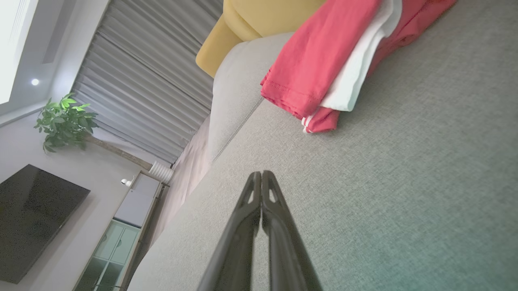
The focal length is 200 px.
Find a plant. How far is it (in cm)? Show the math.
Position in the image: (64, 121)
Edge pixels: (50, 152), (76, 105)
Apparent size = √((76 − 50)² + (152 − 105)²) = 54 px
True size ≈ 75.2 cm
Depth = focal length × true size ÷ apparent size = 200 × 75.2 ÷ 54 = 278.5 cm
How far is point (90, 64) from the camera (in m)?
3.10
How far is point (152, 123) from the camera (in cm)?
374.2
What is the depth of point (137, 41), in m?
3.06
